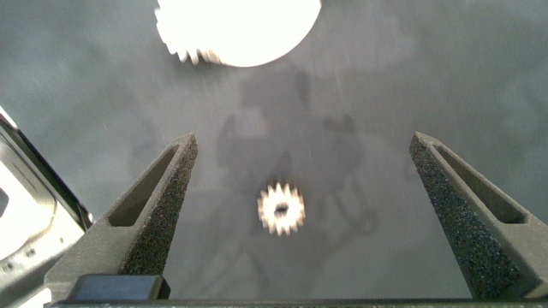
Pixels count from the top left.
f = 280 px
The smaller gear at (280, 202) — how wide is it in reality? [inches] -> I'd say 1.6 inches.
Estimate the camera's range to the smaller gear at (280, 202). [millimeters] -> Approximately 249 millimeters.
